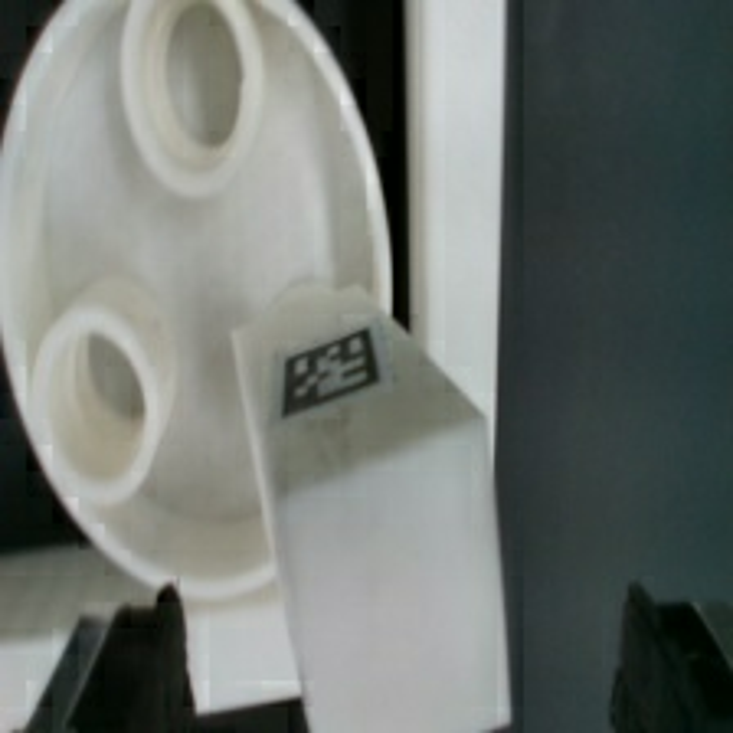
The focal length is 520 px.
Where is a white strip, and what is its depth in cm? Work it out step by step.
Position in the image: (459, 197)
Edge pixels: (410, 217), (499, 217)
Size in the image = 499 - 410 = 89 px
Physical size ~ 2.3 cm
Depth = focal length * physical size / size in the image = 520 * 2.3 / 89 = 13.4 cm
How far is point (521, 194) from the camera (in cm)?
16.5
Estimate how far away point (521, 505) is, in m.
0.188
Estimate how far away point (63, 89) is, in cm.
12.3
